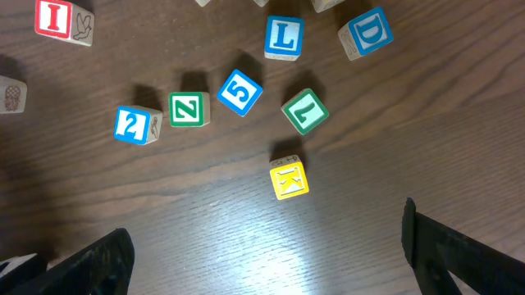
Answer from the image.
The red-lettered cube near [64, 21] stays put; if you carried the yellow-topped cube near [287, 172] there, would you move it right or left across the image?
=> left
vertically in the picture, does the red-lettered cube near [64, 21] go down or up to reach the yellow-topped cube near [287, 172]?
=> down
